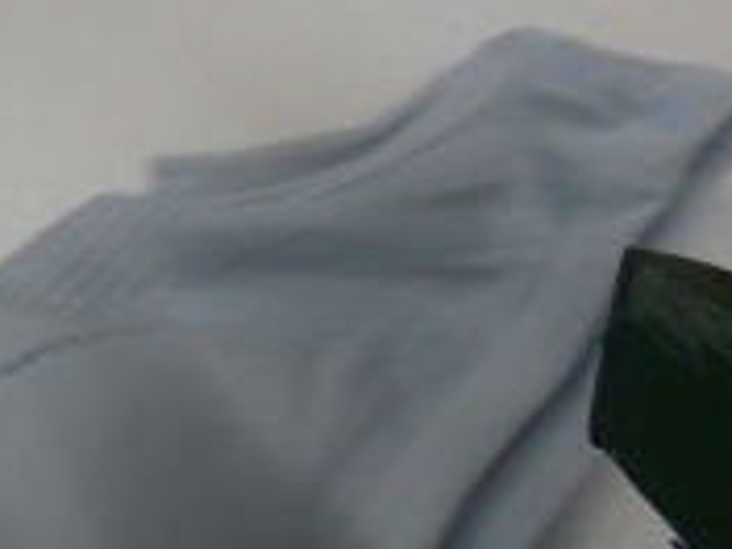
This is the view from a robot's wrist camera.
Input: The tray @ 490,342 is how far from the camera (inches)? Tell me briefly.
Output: I don't see any tray in this image.
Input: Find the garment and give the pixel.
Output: 280,422
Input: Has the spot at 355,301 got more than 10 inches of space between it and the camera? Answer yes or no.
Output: no
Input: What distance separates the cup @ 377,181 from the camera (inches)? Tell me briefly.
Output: I can't spot any cup.
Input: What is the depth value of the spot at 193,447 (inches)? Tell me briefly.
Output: 7.0 inches or so.
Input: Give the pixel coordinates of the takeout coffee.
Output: The camera can't see the takeout coffee from here.
